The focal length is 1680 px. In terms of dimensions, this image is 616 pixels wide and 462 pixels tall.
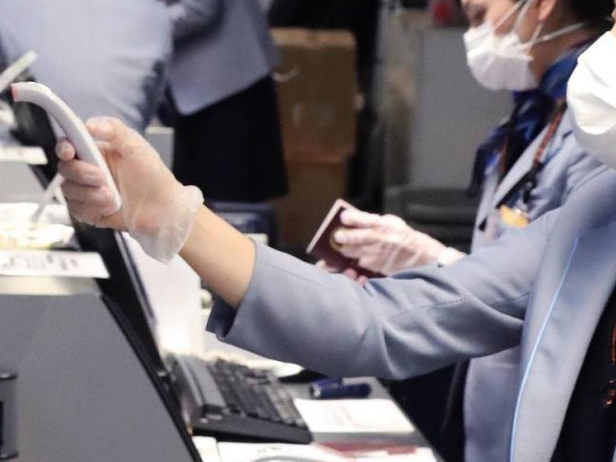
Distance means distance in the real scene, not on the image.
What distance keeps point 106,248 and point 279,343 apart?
0.96 meters

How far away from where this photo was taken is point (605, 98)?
2206 mm

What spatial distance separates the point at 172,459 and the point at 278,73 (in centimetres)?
508

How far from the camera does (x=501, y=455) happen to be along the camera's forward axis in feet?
10.7

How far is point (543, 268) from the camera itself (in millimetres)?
2273

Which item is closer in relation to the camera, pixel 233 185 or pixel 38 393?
pixel 38 393

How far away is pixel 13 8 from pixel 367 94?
434 cm

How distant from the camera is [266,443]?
11.0 ft

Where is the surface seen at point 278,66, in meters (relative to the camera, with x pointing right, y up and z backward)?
(-0.13, 0.73, -7.55)

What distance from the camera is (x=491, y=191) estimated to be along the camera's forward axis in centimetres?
355

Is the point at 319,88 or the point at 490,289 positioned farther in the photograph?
the point at 319,88

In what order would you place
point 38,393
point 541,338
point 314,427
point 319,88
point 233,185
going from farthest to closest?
1. point 319,88
2. point 233,185
3. point 314,427
4. point 38,393
5. point 541,338

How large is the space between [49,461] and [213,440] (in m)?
0.54

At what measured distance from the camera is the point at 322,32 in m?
8.14

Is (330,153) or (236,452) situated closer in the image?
(236,452)

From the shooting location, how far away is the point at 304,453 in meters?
3.24

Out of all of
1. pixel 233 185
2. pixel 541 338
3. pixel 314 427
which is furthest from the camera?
pixel 233 185

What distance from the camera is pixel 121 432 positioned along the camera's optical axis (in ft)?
9.42

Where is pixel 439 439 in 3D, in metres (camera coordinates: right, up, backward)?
(0.30, -0.48, -3.88)

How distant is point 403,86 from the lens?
24.6 feet

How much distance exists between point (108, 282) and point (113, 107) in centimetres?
169

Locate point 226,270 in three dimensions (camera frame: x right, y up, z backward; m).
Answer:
(-0.11, -0.05, -2.28)

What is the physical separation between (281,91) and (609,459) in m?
5.79
